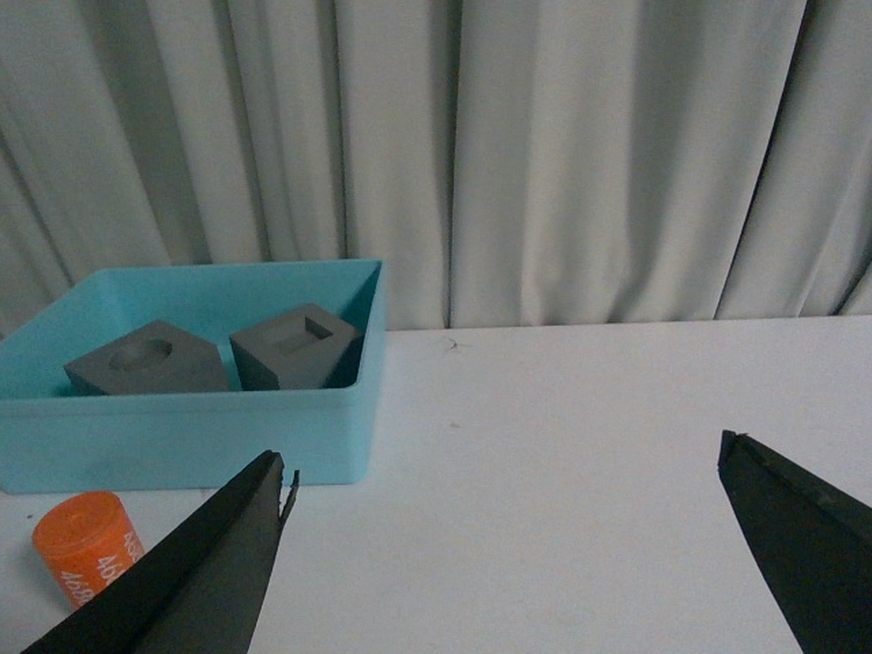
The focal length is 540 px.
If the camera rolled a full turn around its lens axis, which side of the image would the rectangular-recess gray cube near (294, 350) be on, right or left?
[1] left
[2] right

1

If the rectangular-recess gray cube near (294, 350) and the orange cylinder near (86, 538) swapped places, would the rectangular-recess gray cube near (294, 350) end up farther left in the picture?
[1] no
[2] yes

2

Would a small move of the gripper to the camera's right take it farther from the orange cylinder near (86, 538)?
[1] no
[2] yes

2

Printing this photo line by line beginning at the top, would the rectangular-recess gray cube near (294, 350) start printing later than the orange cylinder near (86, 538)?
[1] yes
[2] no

2

